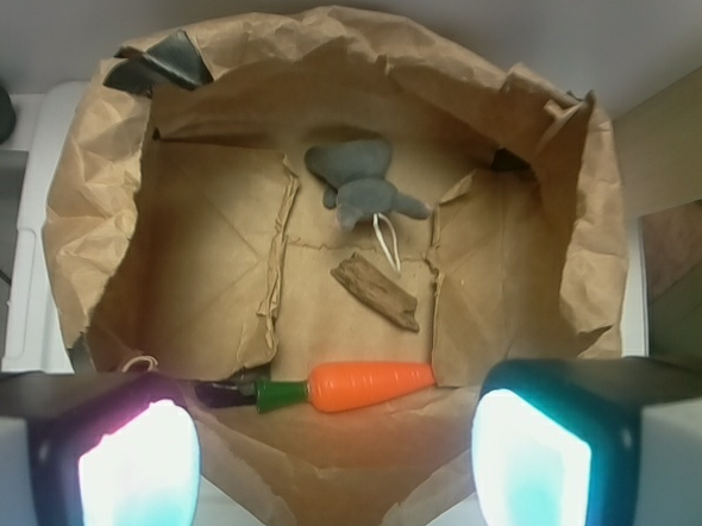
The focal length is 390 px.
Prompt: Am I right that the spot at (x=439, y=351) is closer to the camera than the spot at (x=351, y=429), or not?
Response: nope

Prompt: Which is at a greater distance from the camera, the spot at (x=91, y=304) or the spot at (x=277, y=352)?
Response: the spot at (x=277, y=352)

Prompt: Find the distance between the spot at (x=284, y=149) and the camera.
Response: ~10.5 inches

